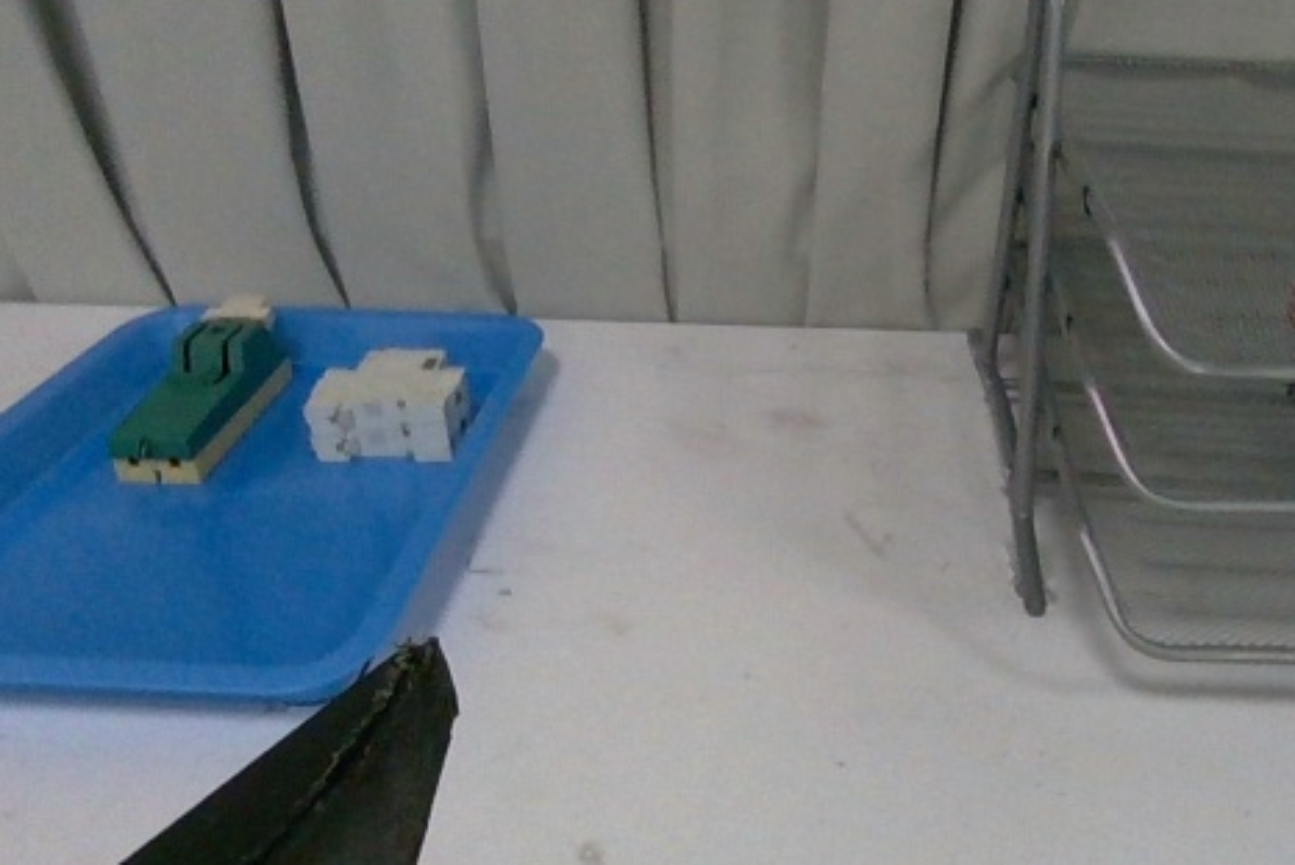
Question: longest dimension the green-topped beige block
Give it in mm. Format: JSON
Answer: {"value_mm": 120}

